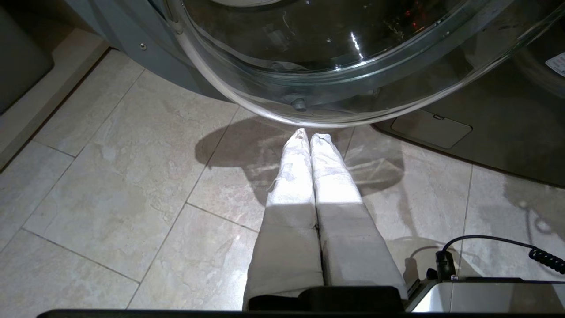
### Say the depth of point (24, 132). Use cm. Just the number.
79.0

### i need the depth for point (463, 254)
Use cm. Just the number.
68.8

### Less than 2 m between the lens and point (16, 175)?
Yes.

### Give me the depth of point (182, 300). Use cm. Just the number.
65.5

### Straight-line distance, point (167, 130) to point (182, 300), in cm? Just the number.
44.7

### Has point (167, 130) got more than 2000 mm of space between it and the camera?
No.

